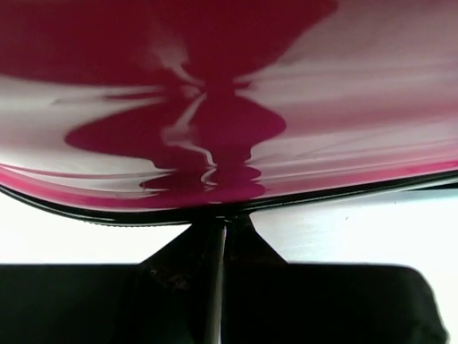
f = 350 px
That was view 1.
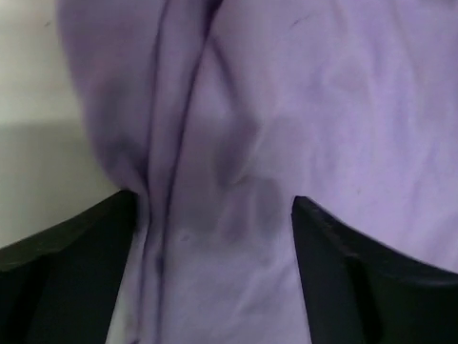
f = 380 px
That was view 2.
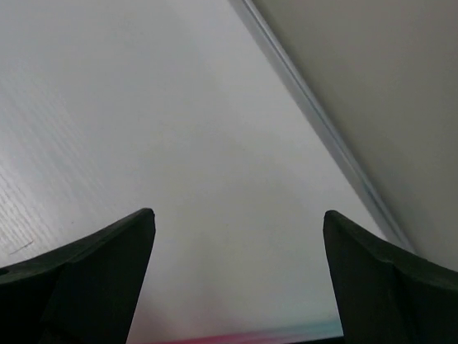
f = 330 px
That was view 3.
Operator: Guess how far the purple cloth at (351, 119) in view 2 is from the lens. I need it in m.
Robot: 0.189 m
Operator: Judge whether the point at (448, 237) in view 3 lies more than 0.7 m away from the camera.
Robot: no
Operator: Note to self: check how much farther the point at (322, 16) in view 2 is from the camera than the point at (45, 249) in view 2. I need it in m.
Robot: 0.077 m
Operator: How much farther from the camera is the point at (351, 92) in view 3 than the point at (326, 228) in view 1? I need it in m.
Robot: 0.171 m
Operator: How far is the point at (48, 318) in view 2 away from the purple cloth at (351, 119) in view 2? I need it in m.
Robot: 0.159 m
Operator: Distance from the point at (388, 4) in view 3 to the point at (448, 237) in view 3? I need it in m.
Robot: 0.318 m
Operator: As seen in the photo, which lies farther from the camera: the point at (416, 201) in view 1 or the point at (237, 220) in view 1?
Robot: the point at (416, 201) in view 1
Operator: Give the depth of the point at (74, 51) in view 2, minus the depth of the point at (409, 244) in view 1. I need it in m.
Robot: -0.126 m
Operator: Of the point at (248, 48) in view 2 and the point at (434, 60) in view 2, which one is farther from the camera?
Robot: the point at (434, 60) in view 2
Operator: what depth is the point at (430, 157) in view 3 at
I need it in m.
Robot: 0.385 m
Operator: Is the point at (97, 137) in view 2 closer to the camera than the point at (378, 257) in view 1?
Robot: yes
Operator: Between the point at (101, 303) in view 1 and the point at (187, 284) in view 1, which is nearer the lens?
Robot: the point at (101, 303) in view 1
